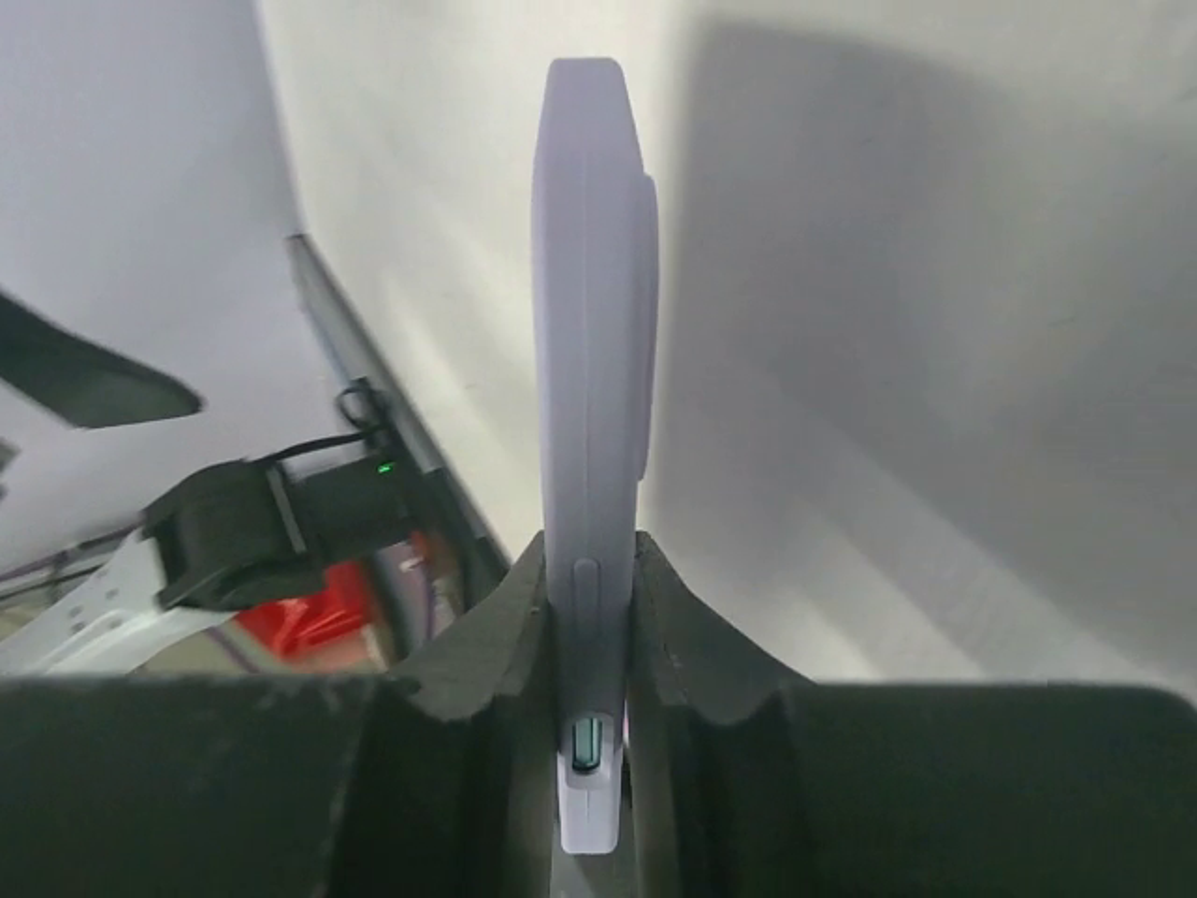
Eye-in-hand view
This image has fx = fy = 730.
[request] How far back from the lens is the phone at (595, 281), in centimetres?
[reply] Approx. 8 centimetres
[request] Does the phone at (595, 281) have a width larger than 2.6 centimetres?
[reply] No
